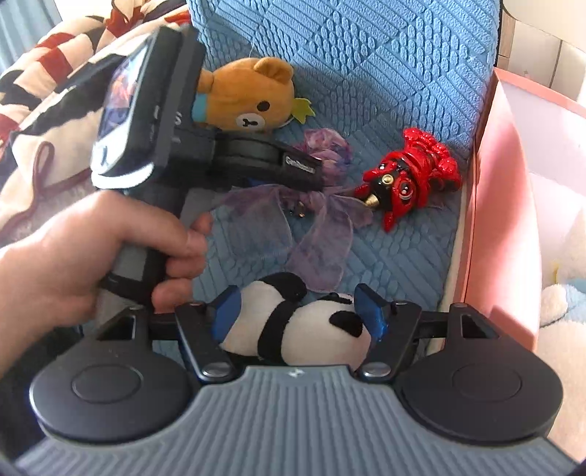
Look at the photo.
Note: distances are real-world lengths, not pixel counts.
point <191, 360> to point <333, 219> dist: 20 cm
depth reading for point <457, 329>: 7 cm
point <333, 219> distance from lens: 25 cm
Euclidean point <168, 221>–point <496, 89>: 26 cm
